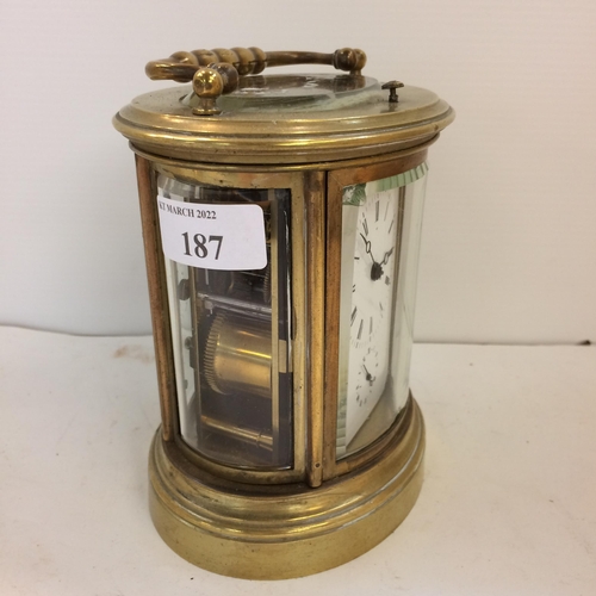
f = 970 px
From the camera's viewpoint, the farther of the brass top plate at (285, 120) and the white enamel dial at (370, 305) is the white enamel dial.
The span of the brass top plate at (285, 120) along its longest direction is 3.3 inches.
Lengthwise, the white enamel dial at (370, 305) comes in at around 2.9 inches.
The physical length of the oval carriage clock case at (281, 305) comes to roughly 5.8 inches.
